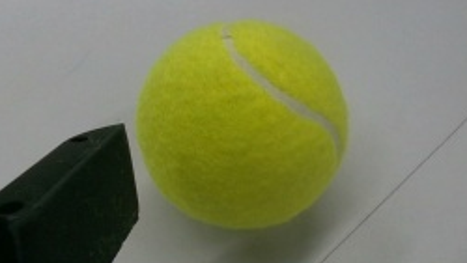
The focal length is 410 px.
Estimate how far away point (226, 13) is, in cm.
20.7
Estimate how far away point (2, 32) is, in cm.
18.7
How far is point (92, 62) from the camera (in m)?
0.18
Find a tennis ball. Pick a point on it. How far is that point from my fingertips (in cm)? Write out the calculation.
Where the fingertips would meet: at (307, 161), depth ≈ 10.8 cm
Tennis ball: at (241, 116), depth ≈ 10.4 cm
Ahead = object depth − fingertip depth = 10.4 − 10.8 = -0.4 cm
Right of the fingertips ≈ -1.7 cm
Down from the fingertips ≈ -1.1 cm
Straight-line distance = √(ahead² + right² + down²) = √((-0.4)² + (-1.7)² + (-1.1)²) = 2.1 cm
